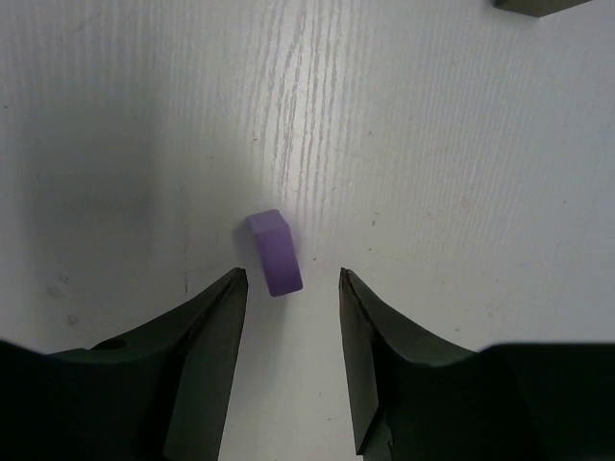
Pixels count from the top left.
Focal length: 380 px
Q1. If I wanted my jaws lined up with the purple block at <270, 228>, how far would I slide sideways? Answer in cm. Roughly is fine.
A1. Left 1 centimeter

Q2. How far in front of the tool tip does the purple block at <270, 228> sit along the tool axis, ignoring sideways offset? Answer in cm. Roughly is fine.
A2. 2 centimeters

